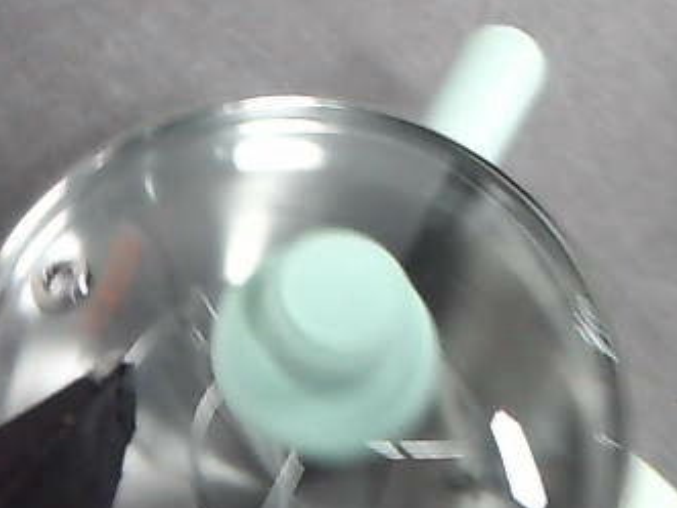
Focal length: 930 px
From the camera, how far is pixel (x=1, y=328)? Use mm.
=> 222
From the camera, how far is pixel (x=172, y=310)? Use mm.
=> 245
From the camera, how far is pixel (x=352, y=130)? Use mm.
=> 261
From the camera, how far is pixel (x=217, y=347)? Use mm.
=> 208
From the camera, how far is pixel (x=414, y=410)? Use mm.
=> 207
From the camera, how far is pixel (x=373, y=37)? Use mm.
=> 469
